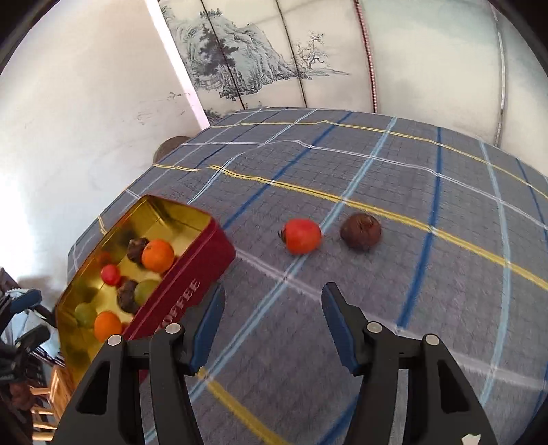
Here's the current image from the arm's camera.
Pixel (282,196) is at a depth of 257 mm.
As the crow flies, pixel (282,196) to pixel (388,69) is 677 mm.
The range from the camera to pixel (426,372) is 42 mm.
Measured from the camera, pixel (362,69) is 549 mm away.
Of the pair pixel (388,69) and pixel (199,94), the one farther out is pixel (199,94).
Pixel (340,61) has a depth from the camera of 607 mm.
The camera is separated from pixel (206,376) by 135 mm.
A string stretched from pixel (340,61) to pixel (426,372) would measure 951 mm.
